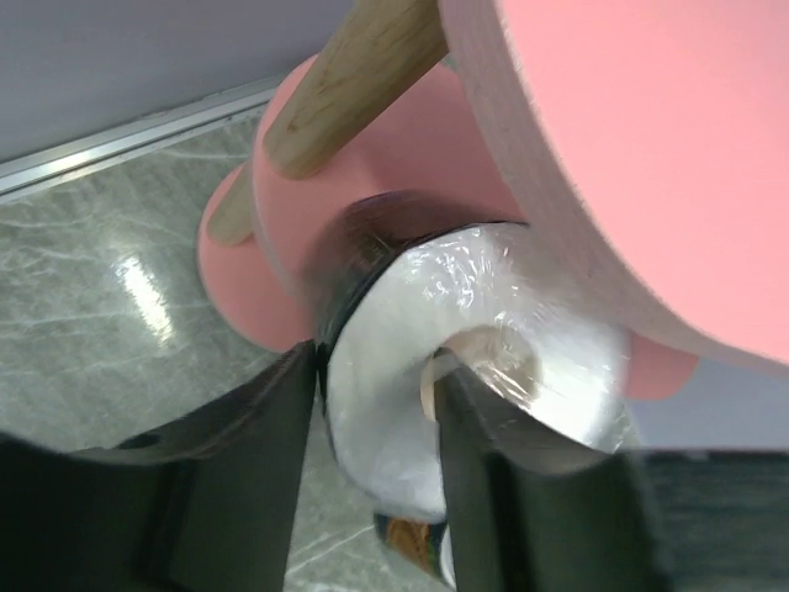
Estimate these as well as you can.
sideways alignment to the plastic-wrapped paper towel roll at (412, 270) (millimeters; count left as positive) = -11
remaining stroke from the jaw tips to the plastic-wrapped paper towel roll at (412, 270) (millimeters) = 12
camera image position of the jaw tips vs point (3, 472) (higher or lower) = higher
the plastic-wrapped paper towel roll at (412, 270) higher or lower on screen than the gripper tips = higher
